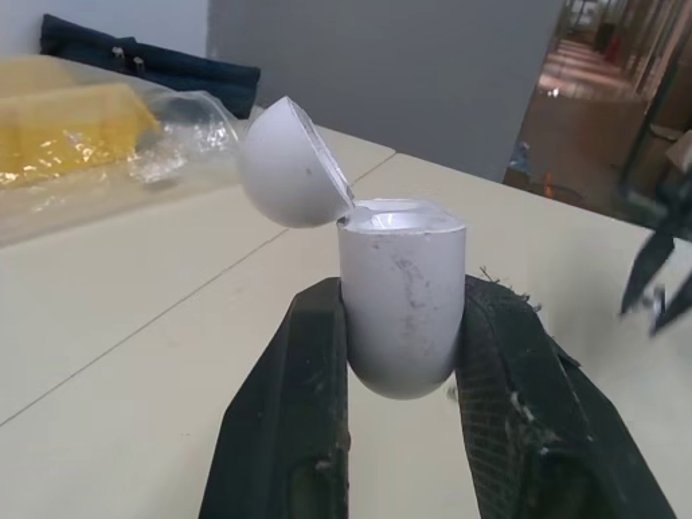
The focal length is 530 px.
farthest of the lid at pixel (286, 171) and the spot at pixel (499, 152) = The spot at pixel (499, 152)
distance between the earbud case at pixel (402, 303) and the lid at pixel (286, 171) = 2.9 cm
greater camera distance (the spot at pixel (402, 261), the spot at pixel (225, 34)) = The spot at pixel (225, 34)
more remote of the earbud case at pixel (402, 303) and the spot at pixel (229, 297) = The spot at pixel (229, 297)
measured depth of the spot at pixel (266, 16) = 84.1 cm
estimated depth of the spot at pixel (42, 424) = 24.0 cm
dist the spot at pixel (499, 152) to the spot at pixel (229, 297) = 64.5 cm
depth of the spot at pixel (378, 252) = 7.7 cm
